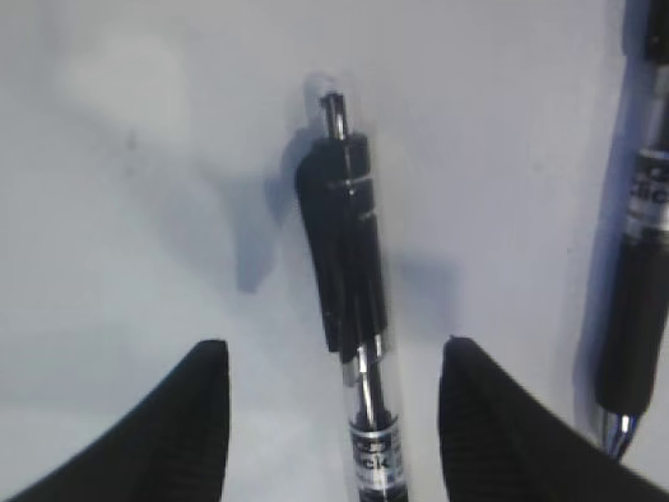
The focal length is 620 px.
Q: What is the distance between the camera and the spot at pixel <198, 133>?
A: The spot at pixel <198, 133> lies at roughly 13.0 centimetres from the camera.
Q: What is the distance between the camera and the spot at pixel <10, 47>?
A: The spot at pixel <10, 47> lies at roughly 12.5 centimetres from the camera.
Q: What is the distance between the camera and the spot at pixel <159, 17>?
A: The spot at pixel <159, 17> lies at roughly 12.2 centimetres from the camera.
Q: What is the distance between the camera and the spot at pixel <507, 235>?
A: The spot at pixel <507, 235> lies at roughly 13.7 centimetres from the camera.
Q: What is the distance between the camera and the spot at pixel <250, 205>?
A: The spot at pixel <250, 205> lies at roughly 13.6 centimetres from the camera.
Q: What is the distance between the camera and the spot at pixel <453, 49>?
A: The spot at pixel <453, 49> lies at roughly 12.3 centimetres from the camera.
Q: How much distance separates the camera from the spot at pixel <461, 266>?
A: The spot at pixel <461, 266> lies at roughly 14.0 centimetres from the camera.
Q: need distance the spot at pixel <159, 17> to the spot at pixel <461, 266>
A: A string stretched from the spot at pixel <159, 17> to the spot at pixel <461, 266> would measure 8.2 centimetres.
